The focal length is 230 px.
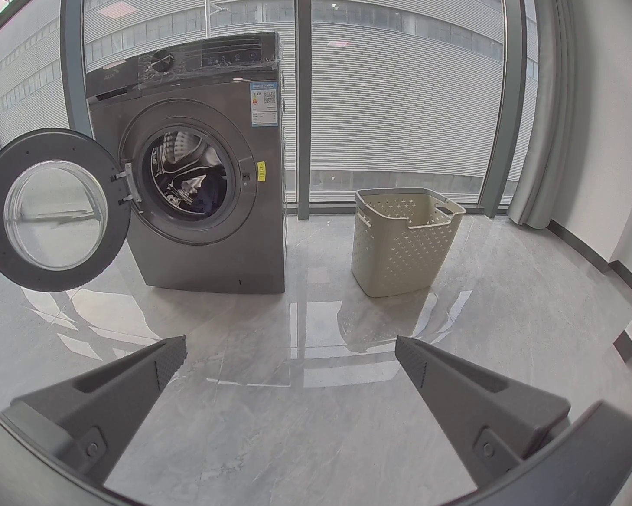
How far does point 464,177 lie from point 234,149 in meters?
1.673

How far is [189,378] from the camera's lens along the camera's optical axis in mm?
546

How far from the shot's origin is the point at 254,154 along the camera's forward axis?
1.761 feet

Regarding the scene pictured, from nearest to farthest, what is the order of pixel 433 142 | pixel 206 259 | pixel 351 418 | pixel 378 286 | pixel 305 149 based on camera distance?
pixel 351 418, pixel 206 259, pixel 378 286, pixel 305 149, pixel 433 142

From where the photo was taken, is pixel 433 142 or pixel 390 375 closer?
pixel 390 375

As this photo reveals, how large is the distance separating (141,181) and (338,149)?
42.27 inches

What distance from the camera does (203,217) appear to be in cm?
65.4

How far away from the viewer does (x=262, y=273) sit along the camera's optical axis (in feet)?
2.541

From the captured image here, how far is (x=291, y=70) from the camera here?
37.35 inches

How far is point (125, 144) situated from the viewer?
0.466 metres

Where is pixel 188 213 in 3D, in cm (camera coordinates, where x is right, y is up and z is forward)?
(-42.8, 12.7, 67.5)

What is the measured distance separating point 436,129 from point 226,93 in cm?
136.0

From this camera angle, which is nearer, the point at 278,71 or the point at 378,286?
the point at 278,71

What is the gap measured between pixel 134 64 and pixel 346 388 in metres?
1.040

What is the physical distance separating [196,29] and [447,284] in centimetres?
182.4

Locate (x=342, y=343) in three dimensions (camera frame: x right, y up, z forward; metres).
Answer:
(0.088, -0.288, 0.704)

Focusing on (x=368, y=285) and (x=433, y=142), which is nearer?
(x=368, y=285)

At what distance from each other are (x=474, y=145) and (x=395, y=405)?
1.680 m

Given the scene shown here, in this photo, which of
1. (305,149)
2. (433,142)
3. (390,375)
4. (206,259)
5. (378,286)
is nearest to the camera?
(390,375)

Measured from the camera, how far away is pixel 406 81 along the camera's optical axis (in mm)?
1057

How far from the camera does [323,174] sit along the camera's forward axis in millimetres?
1349

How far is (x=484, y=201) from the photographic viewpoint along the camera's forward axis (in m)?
1.591

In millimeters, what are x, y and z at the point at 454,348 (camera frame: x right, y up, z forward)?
(465, -326, 682)
